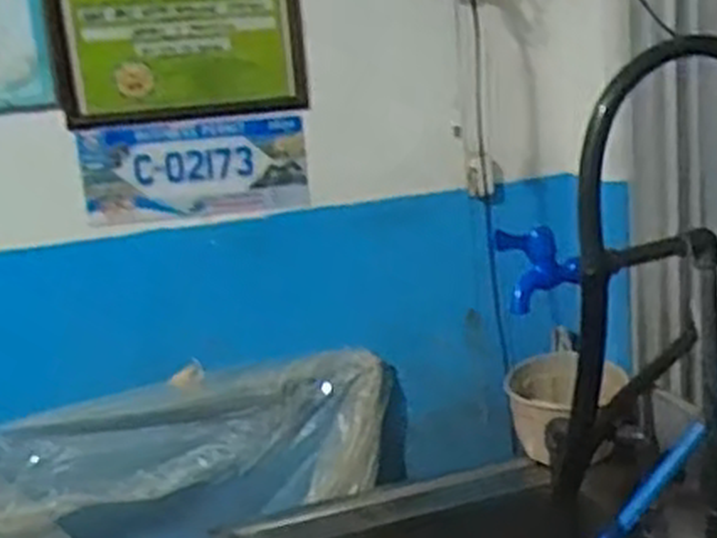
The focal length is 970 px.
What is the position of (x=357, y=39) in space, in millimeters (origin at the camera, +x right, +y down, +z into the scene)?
(0, -319, 1376)

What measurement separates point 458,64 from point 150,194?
1.541ft

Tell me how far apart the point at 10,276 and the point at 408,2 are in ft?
2.171

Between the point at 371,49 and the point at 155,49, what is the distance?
0.962 ft

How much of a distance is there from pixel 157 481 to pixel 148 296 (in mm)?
280

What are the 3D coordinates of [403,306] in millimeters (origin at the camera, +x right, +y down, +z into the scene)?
(69, 59, 1503)

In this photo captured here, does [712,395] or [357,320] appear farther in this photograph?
[357,320]

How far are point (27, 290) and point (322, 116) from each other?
0.483 metres

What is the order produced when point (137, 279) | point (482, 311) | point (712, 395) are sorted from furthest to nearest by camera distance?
point (482, 311), point (137, 279), point (712, 395)

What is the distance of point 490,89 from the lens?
1357 mm

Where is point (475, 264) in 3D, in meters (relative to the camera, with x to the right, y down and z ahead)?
(0.177, -0.006, 1.465)

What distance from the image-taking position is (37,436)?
4.416 ft

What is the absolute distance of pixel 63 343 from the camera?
4.038ft

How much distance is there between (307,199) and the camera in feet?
4.631

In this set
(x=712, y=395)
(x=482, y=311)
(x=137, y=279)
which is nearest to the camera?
(x=712, y=395)

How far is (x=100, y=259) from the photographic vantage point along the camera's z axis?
1.214 meters

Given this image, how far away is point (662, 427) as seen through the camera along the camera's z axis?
4.286 ft

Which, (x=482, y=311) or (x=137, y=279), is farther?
(x=482, y=311)

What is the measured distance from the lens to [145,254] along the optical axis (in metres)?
1.280

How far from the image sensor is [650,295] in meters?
1.377

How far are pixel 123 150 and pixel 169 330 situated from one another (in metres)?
0.253

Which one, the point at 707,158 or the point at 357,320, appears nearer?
the point at 707,158

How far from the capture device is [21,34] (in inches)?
49.41
